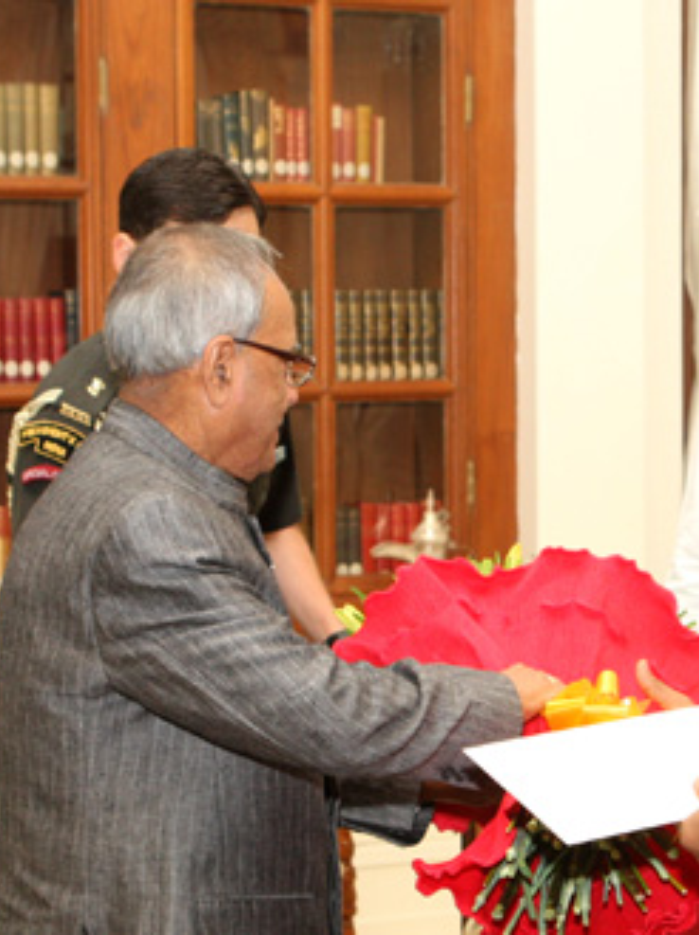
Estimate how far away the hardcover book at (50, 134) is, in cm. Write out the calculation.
Endpoints: (49, 83), (52, 173)
Physical span: about 22.0 cm
Span in pixels = sqrt((52 - 49)^2 + (173 - 83)^2) = 90 px
Focal length: about 1700 px
Depth = focal length * physical span / span in pixels = 1700 * 22.0 / 90 = 415.6 cm
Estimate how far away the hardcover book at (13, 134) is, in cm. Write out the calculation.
Endpoints: (13, 82), (16, 174)
Physical span: about 22.1 cm
Span in pixels = sqrt((16 - 13)^2 + (174 - 82)^2) = 92 px
Depth = focal length * physical span / span in pixels = 1700 * 22.1 / 92 = 408.4 cm
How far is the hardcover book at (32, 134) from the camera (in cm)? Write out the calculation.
Endpoints: (30, 83), (32, 174)
Physical span: about 22.0 cm
Span in pixels = sqrt((32 - 30)^2 + (174 - 83)^2) = 91 px
Depth = focal length * physical span / span in pixels = 1700 * 22.0 / 91 = 411.0 cm
